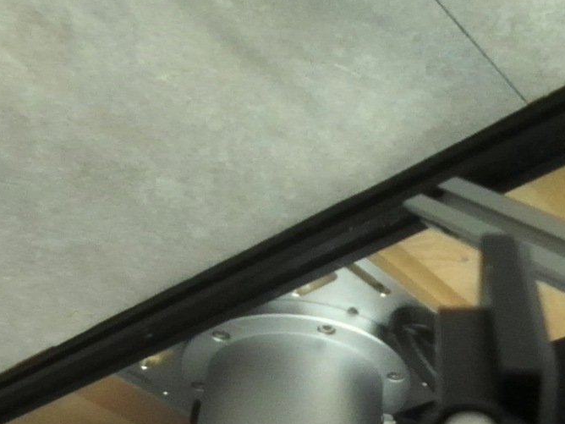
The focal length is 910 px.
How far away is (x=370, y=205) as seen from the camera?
383 millimetres

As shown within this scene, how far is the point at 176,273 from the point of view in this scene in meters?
0.453

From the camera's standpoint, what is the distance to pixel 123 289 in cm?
46.7

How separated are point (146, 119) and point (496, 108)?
14.0 cm

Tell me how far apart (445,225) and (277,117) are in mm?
80

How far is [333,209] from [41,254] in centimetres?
14.9

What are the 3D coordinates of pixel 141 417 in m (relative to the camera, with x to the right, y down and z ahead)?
(-0.085, 0.126, 0.566)

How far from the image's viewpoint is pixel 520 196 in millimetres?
390

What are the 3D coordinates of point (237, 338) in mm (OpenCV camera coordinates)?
(-23, 66, 479)

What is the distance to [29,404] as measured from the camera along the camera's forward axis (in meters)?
0.531

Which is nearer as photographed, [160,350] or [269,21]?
[269,21]

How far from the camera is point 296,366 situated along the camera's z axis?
455 millimetres

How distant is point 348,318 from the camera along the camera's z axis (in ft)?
1.528

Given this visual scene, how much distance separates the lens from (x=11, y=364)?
53.6 cm

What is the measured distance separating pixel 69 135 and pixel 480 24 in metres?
0.176

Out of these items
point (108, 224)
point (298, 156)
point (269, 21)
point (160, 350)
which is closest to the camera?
point (269, 21)

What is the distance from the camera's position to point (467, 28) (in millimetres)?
322

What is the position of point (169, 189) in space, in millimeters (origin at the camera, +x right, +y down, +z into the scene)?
(-48, -9, 407)

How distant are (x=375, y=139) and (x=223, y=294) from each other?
0.393 ft

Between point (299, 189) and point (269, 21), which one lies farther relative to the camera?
point (299, 189)

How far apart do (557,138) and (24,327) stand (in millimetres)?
306

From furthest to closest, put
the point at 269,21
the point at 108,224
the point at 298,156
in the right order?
1. the point at 108,224
2. the point at 298,156
3. the point at 269,21

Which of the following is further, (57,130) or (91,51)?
(57,130)
